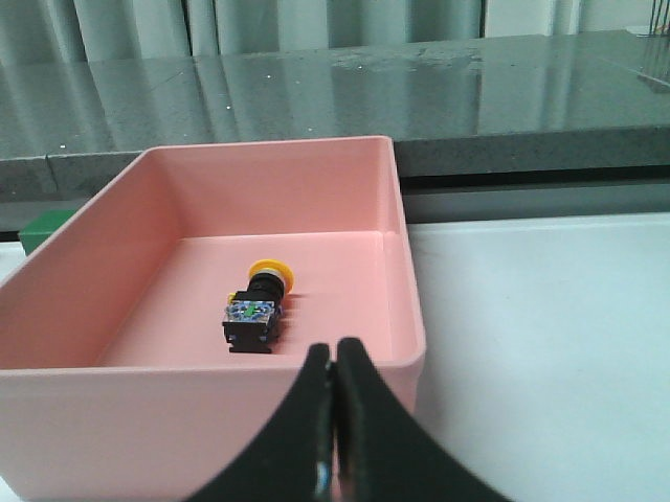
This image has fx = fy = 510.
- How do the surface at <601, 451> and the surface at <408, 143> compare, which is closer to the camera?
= surface at <601, 451>
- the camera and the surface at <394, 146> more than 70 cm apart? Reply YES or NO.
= NO
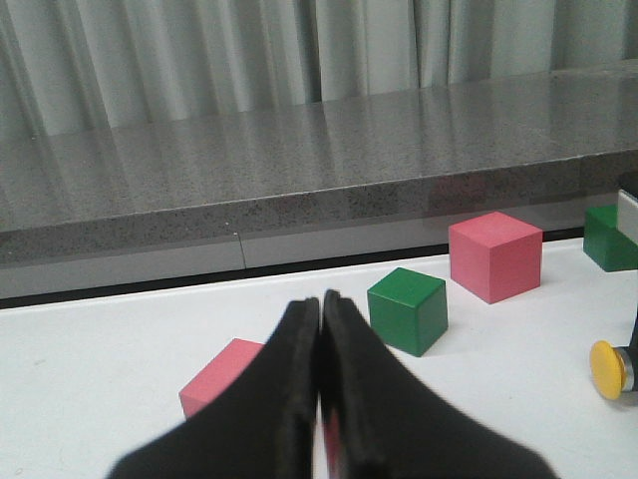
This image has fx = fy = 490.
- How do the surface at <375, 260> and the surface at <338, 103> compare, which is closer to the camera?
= surface at <375, 260>
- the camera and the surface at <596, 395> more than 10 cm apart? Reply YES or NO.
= YES
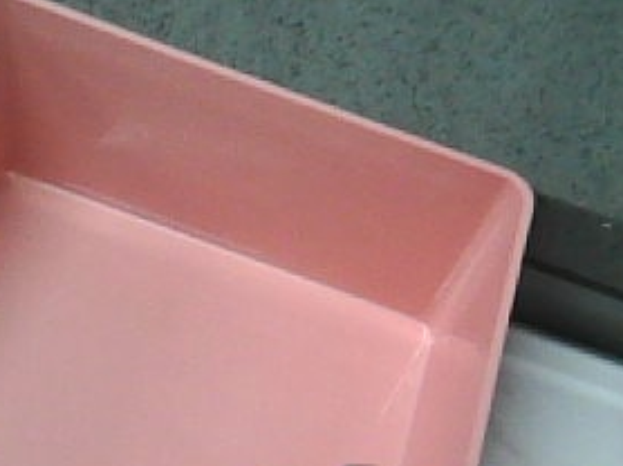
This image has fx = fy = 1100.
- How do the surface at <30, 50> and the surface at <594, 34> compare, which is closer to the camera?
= surface at <30, 50>
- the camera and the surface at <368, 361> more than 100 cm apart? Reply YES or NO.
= NO
